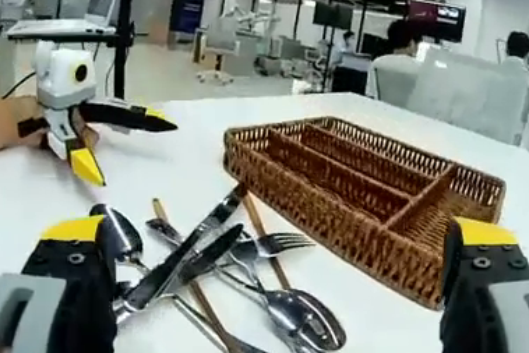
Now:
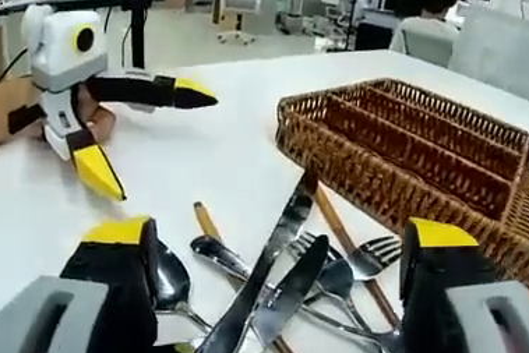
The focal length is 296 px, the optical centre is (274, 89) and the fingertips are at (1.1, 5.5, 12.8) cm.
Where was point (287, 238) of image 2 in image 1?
[214, 224]
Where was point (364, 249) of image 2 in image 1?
[271, 237]
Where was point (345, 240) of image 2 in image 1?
[260, 231]
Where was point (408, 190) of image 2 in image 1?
[319, 202]
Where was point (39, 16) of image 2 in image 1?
[47, 50]
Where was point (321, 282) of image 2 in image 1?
[234, 254]
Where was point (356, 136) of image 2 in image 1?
[289, 161]
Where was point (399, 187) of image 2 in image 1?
[313, 200]
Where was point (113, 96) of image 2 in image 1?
[98, 119]
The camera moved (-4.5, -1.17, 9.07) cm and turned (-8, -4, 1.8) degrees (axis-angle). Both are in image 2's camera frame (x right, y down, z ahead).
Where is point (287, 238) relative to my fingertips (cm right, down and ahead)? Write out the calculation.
Same point in image 1: (214, 224)
Lens distortion: large, but it mostly cancels out here
With the camera's turn undone = (214, 224) rotated by (8, 4, -1.8) degrees = (241, 177)
Disparity in y = 177 - 238 = -61 px
Pixels from centre = 177 - 89 = 88 px
Depth = (focal length · move down - pixels from centre · move ahead) / disparity = (296 · (-1.17) - 88 · 9.07) / (-61) = (-346.32 - 798.16) / (-61) = -1144.48 / (-61) = 18.8 cm
Right of the camera ≈ 0.9 cm
Down from the camera ≈ 10.5 cm
From the fingertips = (right, down, depth) - fingertips = (0.9, 10.5, 18.8) - (1.1, 5.5, 12.8) = (-0.2, 5.0, 6.0) cm
Would closing now pinch that exact spot? no
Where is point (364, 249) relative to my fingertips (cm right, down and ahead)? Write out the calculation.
Same point in image 1: (271, 237)
Lens distortion: too large to triangulate
Depth ≈ 18.0 cm
Right of the camera ≈ 6.4 cm
Down from the camera ≈ 11.3 cm
From the fingertips = (right, down, depth) - fingertips = (6.4, 11.3, 18.0) - (1.1, 5.5, 12.8) = (5.3, 5.8, 5.2) cm
Would closing now pinch that exact spot? no
